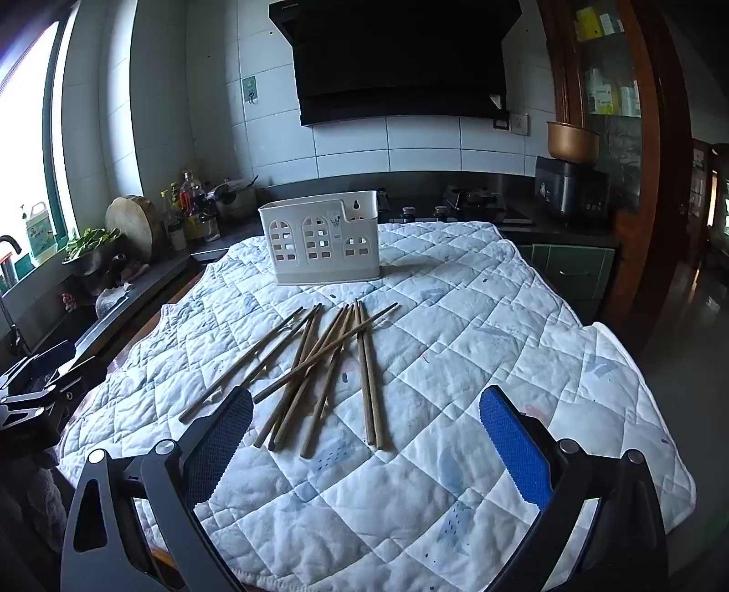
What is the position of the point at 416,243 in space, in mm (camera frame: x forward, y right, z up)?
(599, 116, 146)

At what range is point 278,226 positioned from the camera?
0.428 meters

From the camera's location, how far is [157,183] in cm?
87.6

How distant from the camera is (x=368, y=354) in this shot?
1.022ft

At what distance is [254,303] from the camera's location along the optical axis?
0.446 metres

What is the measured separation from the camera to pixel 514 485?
16.5 cm

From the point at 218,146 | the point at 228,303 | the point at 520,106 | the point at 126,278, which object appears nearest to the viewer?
the point at 228,303

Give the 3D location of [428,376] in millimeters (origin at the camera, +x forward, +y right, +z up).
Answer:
(281, 67, -69)

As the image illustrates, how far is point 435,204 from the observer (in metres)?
1.012

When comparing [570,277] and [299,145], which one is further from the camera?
[299,145]

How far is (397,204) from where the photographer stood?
1.035m

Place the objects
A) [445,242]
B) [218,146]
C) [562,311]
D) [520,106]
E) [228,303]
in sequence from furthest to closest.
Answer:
[218,146] → [520,106] → [445,242] → [228,303] → [562,311]

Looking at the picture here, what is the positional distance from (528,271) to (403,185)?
2.830 ft

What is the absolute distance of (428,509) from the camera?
0.163 meters

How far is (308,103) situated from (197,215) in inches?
25.64

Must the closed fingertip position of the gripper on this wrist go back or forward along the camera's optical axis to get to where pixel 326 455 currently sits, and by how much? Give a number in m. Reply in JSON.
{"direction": "forward", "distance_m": 0.083}

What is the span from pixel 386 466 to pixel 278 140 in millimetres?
1335

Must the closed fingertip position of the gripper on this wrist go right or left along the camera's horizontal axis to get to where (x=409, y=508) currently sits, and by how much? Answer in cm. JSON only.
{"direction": "right", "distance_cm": 3.3}

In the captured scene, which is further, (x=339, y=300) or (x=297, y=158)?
(x=297, y=158)

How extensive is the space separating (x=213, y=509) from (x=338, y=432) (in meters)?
0.135

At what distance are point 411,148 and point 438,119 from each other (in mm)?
191

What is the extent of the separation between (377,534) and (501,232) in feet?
2.366

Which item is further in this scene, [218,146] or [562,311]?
[218,146]

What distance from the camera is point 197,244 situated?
930 millimetres

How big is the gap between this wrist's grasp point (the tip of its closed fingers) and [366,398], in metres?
0.140

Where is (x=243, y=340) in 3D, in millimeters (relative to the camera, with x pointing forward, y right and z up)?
(361, -166, -42)

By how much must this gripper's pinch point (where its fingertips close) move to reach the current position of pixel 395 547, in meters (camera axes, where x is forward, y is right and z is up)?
(0.013, 0.021, -0.128)
